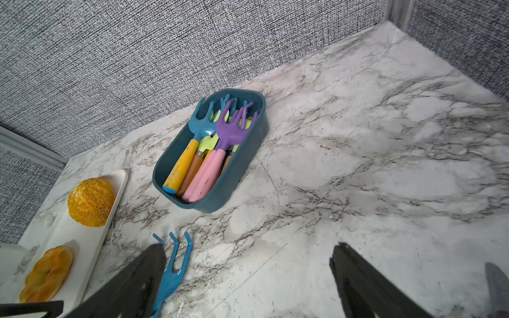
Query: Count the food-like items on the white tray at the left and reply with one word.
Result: Two
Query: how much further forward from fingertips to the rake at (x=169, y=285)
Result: 103 mm from the fingertips.
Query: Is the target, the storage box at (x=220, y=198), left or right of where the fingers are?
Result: Hmm, left.
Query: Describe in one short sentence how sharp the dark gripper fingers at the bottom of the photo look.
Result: The dark gripper fingers look blurry and out of focus.
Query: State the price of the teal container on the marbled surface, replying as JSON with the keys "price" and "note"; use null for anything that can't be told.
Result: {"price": null, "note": "The price can't be told from the photo."}
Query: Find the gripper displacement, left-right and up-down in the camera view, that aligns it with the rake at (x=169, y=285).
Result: 127 mm to the left and 214 mm down, then it's aligned.
